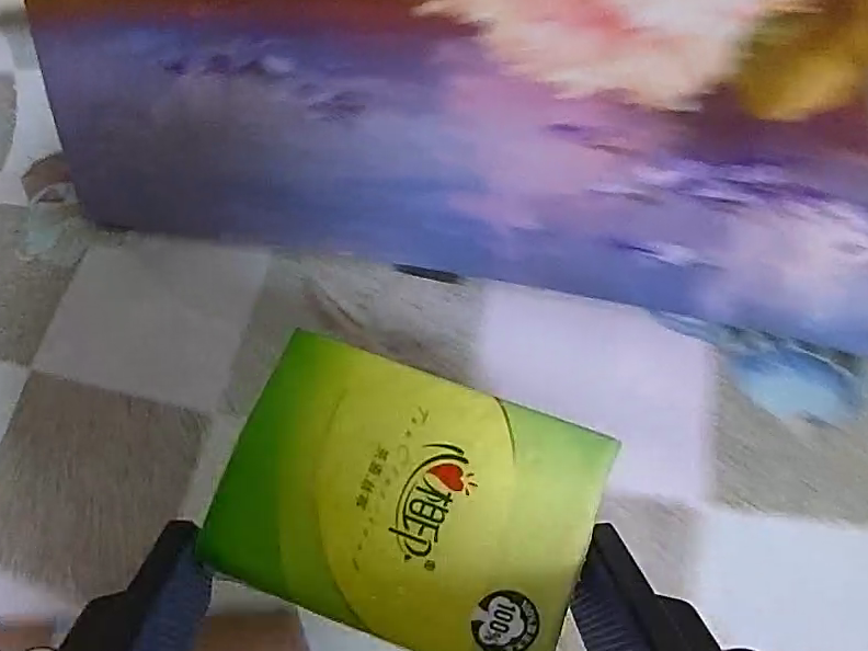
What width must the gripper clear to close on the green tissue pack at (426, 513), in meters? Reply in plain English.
I'd estimate 0.061 metres.
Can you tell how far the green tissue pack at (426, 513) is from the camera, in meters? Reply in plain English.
Roughly 0.107 metres from the viewpoint.
